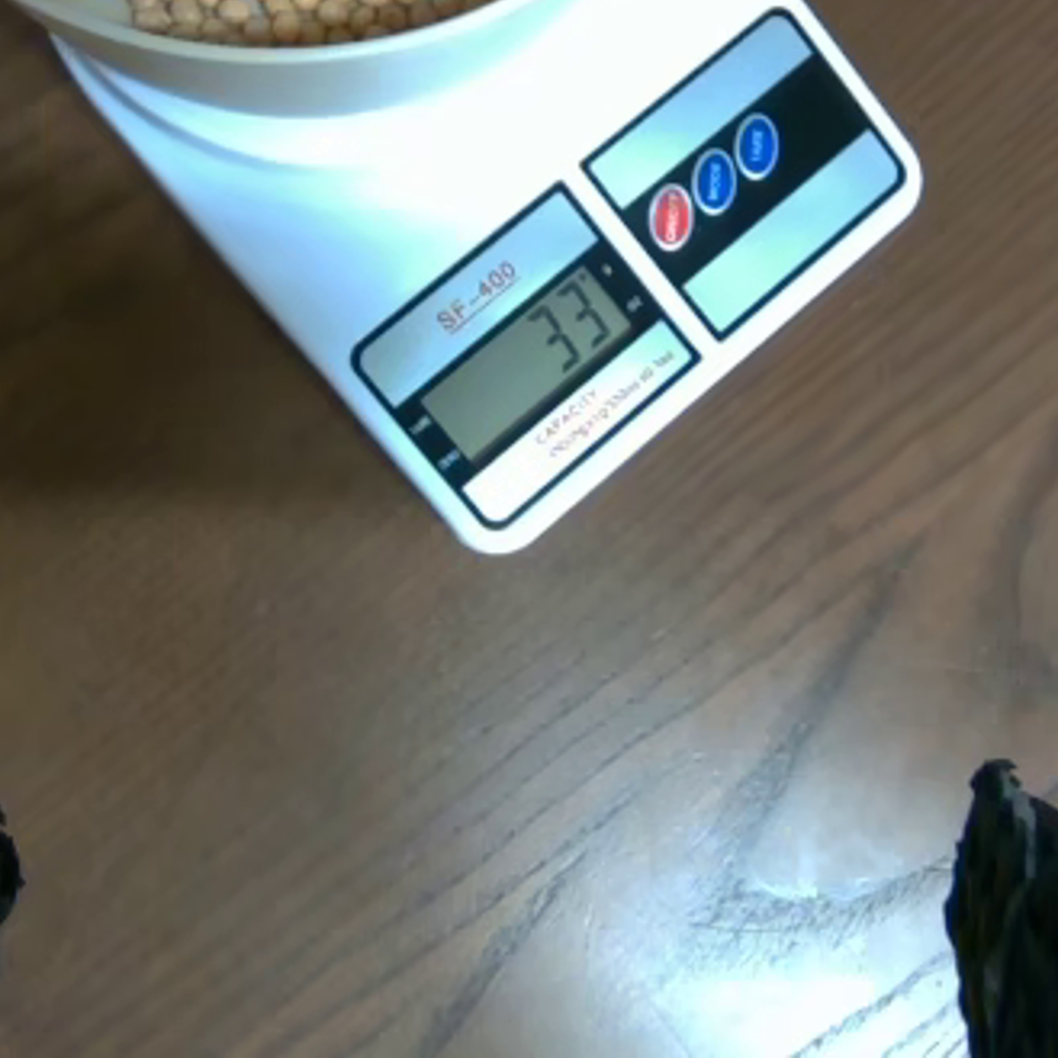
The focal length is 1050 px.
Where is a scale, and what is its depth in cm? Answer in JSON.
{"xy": [529, 249], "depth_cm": 25.2}
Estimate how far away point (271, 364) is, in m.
0.265
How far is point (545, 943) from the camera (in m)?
0.256
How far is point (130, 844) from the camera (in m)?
0.251
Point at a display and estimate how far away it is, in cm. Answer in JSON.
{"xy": [570, 329], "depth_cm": 25.3}
